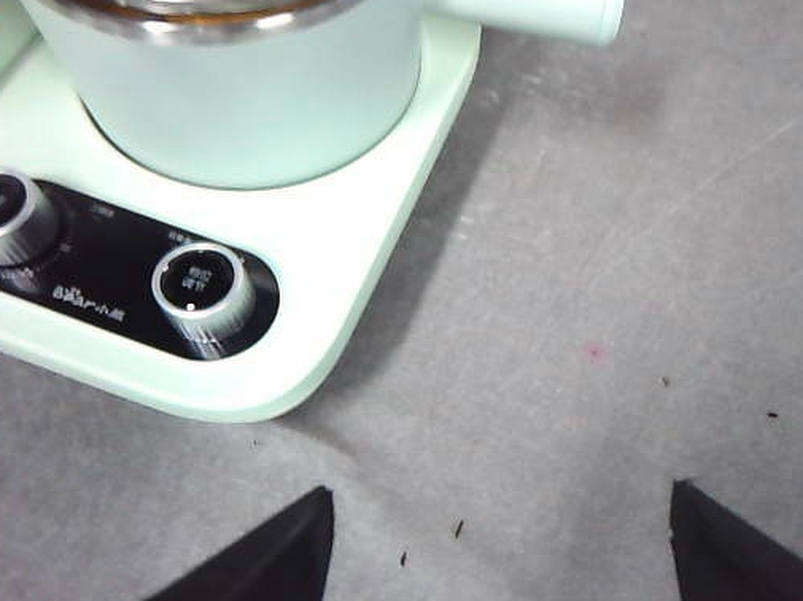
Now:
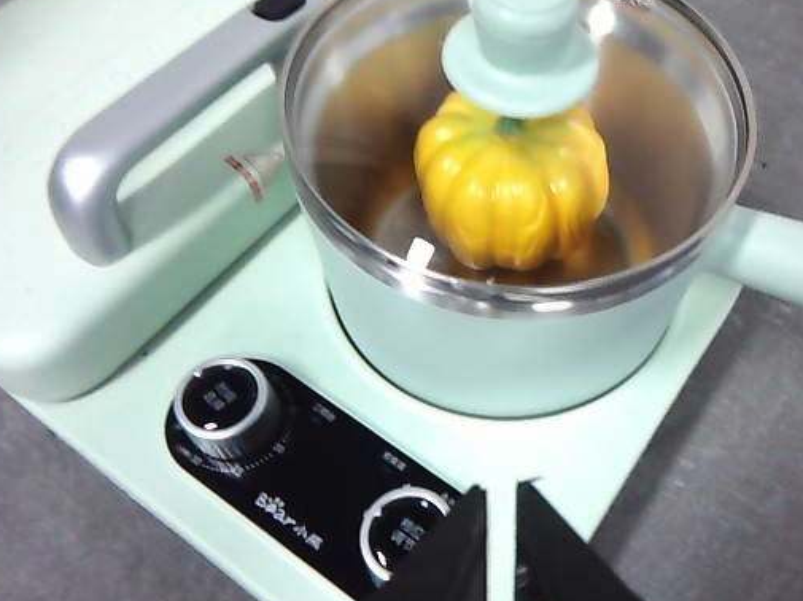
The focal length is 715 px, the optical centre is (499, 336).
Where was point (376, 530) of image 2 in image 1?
[167, 282]
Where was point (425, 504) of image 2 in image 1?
[207, 253]
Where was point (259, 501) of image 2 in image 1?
[56, 294]
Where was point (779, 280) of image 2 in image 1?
[480, 4]
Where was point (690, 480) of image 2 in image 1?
[473, 233]
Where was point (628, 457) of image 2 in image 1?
[396, 197]
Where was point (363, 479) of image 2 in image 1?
[150, 252]
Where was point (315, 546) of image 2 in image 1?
[119, 318]
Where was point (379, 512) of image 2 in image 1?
[166, 268]
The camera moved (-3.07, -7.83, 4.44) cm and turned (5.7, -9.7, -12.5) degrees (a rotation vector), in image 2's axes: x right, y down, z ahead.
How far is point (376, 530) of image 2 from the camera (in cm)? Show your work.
In image 1: (167, 282)
Lens distortion: small
Without the rotation = (167, 282) rotated by (-5.7, 9.7, 12.5) degrees = (316, 301)
Disparity in y = 301 - 530 = -229 px
Pixels from centre = 301 - 336 = -35 px
Depth = (focal length * move down - pixels from centre * move ahead) / disparity = (715 * (-7.83) - (-35) * 4.44) / (-229) = (-5598.45 - (-155.4)) / (-229) = -5443.05 / (-229) = 23.8 cm
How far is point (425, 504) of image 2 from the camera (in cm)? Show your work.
In image 1: (207, 253)
Lens distortion: small
Without the rotation = (207, 253) rotated by (-5.7, 9.7, 12.5) degrees = (357, 282)
Disparity in y = 282 - 504 = -222 px
Pixels from centre = 282 - 336 = -54 px
Depth = (focal length * move down - pixels from centre * move ahead) / disparity = (715 * (-7.83) - (-54) * 4.44) / (-222) = (-5598.45 - (-239.76)) / (-222) = -5358.69 / (-222) = 24.1 cm
